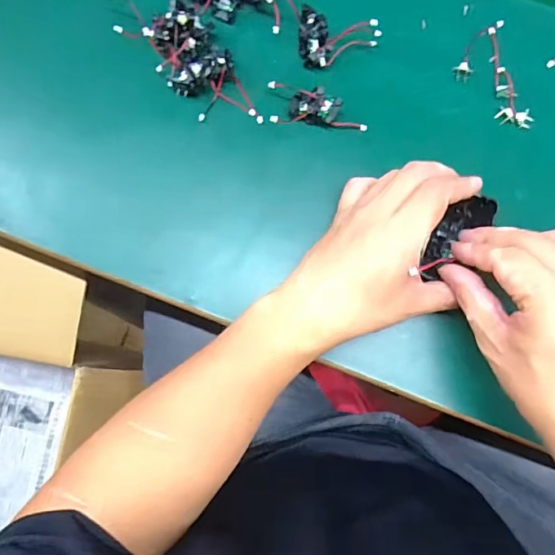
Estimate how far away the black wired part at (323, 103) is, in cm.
38.5
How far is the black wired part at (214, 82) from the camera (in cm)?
38.8
